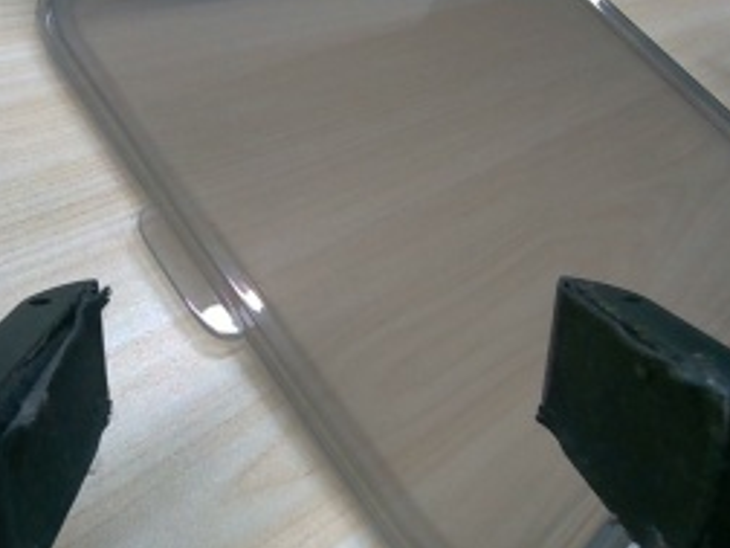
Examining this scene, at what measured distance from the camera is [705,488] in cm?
7.1

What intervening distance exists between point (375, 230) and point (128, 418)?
99mm

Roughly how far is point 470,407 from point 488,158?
11.0cm

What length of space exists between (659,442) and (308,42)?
206 millimetres

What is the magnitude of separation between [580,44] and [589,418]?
1.003ft

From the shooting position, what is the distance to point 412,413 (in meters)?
0.174

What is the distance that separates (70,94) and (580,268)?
18.5 cm

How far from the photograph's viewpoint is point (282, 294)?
17.5 cm

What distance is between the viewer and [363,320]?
0.601 feet

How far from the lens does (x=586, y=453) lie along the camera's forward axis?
9.1 cm

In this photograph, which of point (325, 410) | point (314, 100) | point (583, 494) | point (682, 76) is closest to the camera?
point (325, 410)

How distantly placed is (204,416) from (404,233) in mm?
94

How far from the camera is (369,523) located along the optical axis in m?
0.151

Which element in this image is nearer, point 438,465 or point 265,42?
point 438,465

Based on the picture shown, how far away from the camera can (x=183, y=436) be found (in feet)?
0.462

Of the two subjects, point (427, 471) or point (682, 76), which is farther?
point (682, 76)

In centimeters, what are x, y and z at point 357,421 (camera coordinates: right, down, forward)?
(-0.2, 3.8, 16.4)

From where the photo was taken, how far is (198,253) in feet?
0.553

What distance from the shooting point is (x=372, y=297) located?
0.189 meters

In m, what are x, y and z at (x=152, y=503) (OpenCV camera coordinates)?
(-0.046, 0.049, 0.130)

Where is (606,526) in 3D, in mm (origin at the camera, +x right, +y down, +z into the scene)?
(66, 70, 184)

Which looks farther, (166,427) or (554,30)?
(554,30)

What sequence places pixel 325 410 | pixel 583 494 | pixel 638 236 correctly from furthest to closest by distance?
pixel 638 236 > pixel 583 494 > pixel 325 410
